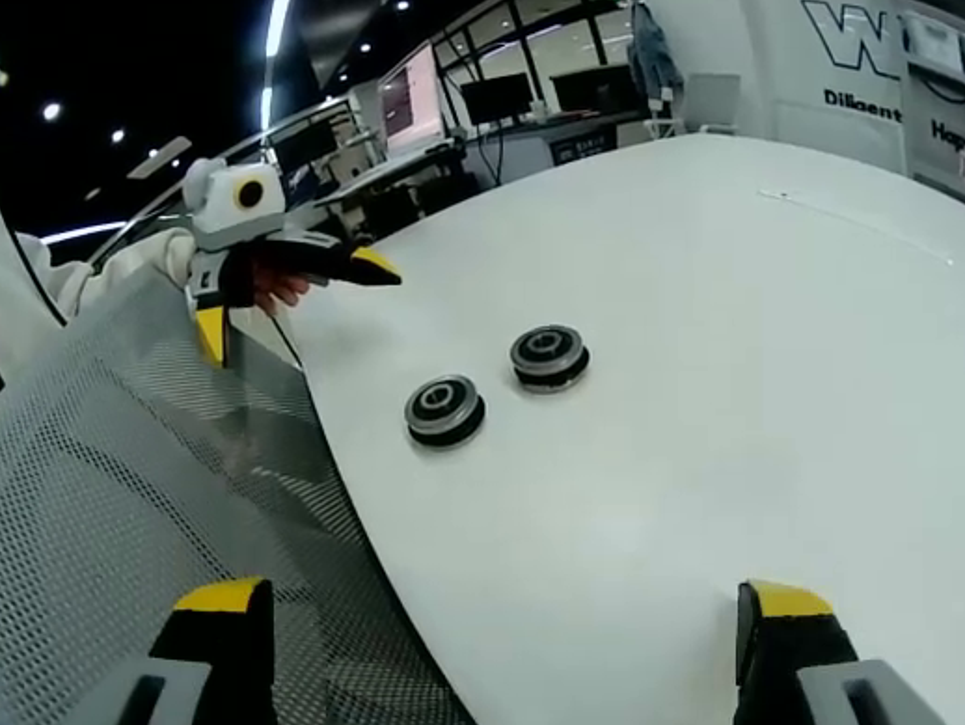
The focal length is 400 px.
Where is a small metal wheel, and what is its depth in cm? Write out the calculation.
Position in the image: (444, 410)
Edges: (410, 429), (478, 395)
Size in pixels = sqrt((478 - 410)^2 + (429 - 395)^2) = 76 px
True size: about 4.1 cm
Distance from the camera = focal length * true size / size in pixels = 400 * 4.1 / 76 = 21.6 cm
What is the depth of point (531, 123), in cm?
201.4
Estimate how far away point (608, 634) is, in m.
0.119
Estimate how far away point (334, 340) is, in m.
0.367
